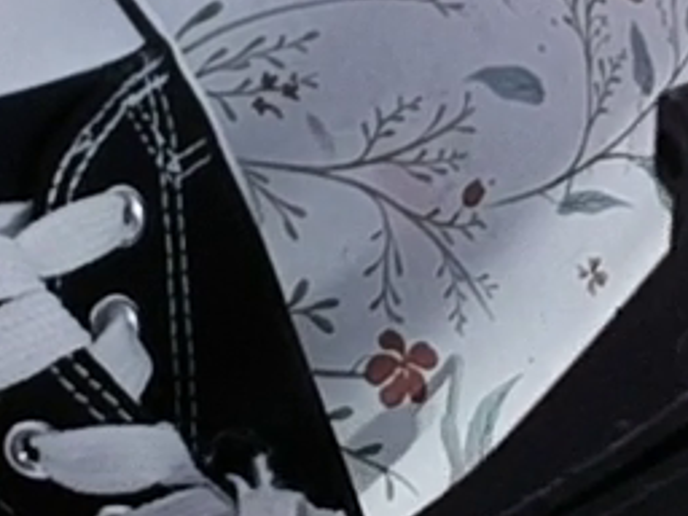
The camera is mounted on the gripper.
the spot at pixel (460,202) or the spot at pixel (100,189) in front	the spot at pixel (100,189)
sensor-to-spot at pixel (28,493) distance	5 inches
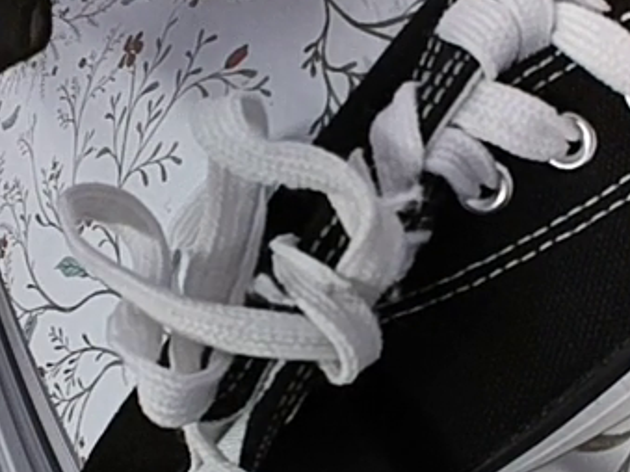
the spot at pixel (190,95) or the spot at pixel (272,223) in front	the spot at pixel (272,223)
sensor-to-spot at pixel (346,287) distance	3 inches
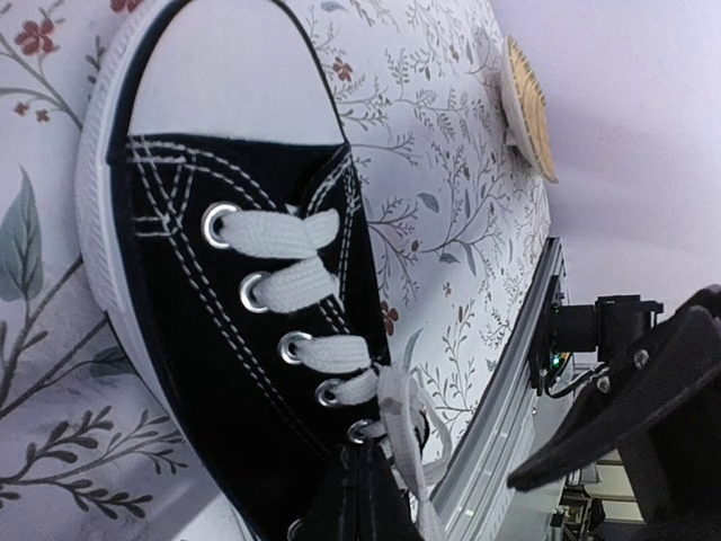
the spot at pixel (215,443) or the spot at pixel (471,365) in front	the spot at pixel (215,443)
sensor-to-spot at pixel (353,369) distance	4 inches
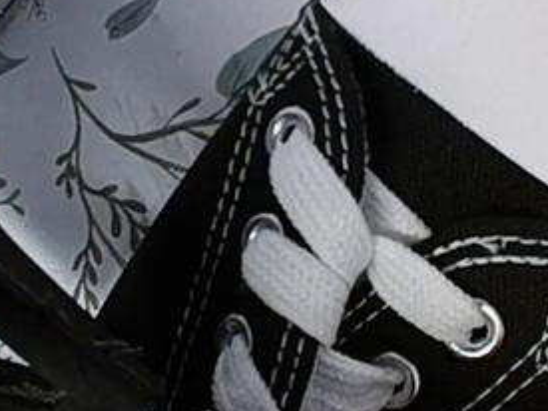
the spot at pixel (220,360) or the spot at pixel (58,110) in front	the spot at pixel (220,360)
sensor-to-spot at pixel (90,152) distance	7 inches
